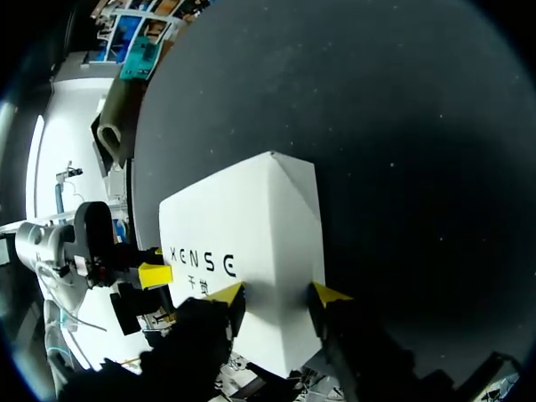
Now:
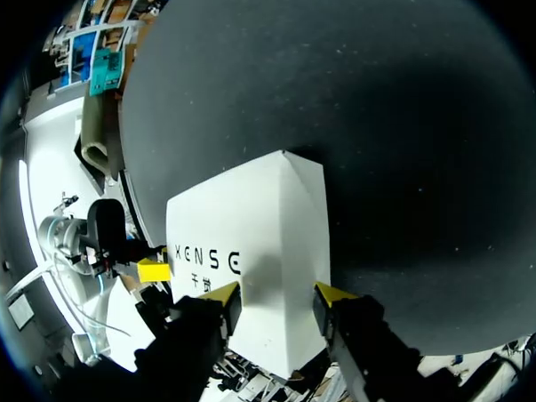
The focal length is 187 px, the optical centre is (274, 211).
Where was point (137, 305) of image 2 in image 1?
[111, 296]
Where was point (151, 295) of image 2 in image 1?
[129, 290]
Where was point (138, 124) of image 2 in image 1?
[155, 116]
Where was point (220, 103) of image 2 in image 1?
[228, 102]
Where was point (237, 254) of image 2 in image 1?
moved
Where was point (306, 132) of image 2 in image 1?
[295, 129]
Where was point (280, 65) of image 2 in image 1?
[285, 71]
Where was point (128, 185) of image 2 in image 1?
[131, 174]
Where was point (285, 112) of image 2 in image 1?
[281, 111]
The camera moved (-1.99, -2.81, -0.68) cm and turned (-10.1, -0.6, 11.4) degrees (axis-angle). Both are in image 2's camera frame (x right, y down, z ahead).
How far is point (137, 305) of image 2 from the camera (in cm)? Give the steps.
Same point in image 1: (111, 296)
Lens distortion: too large to triangulate
Estimated depth ≈ 178.6 cm
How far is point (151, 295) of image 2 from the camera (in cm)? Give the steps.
Same point in image 1: (129, 290)
Lens distortion: too large to triangulate
Estimated depth ≈ 189.4 cm
